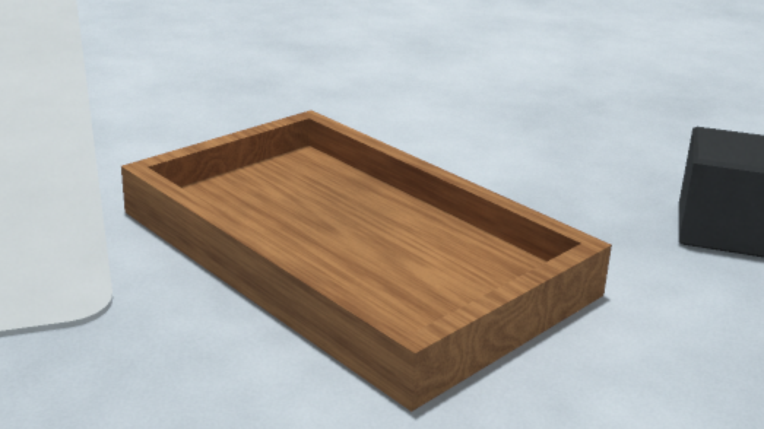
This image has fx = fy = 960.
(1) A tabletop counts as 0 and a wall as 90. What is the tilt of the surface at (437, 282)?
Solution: roughly 0 degrees
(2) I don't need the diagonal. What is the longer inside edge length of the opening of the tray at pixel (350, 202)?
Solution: roughly 12.3cm
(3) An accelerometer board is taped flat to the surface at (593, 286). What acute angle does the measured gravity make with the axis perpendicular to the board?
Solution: roughly 90 degrees
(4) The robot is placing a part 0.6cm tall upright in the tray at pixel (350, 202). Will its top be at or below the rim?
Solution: yes
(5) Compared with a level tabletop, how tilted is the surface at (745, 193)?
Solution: roughly 90 degrees
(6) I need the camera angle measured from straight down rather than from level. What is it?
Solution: roughly 62 degrees
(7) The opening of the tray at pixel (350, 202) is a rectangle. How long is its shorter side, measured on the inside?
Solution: roughly 6.8cm
